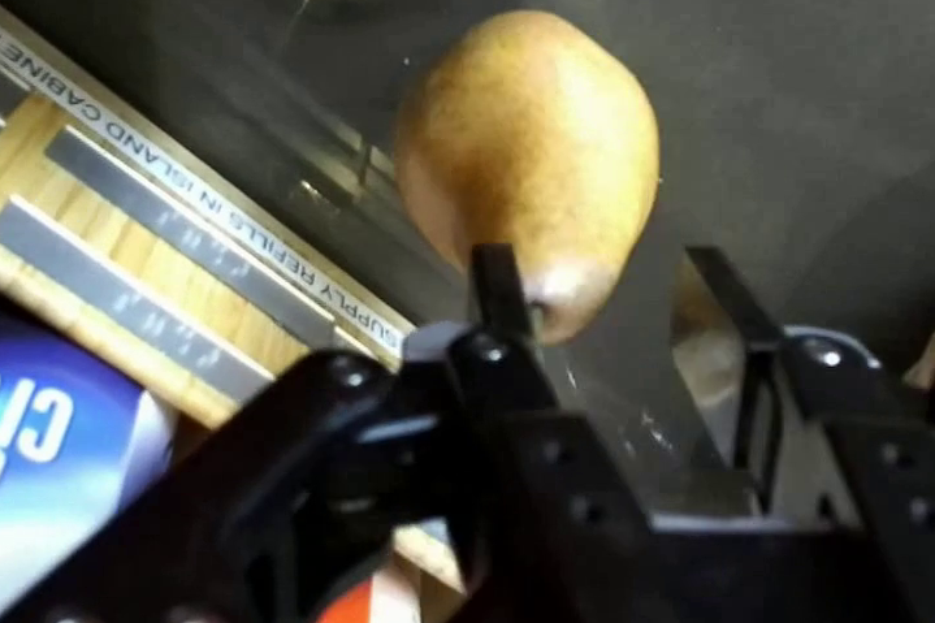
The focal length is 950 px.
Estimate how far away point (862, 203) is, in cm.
28.6
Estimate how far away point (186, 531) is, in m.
0.09
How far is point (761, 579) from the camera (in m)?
0.09
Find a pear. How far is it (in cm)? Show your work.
Pixel: (526, 122)
Opposite edges: (454, 263), (619, 64)
Apparent span = √((619 - 454)² + (263 - 64)²) = 259 px
Physical span ≈ 5.5 cm
Distance = focal length × physical span / apparent span = 950 × 5.5 / 259 = 20.2 cm
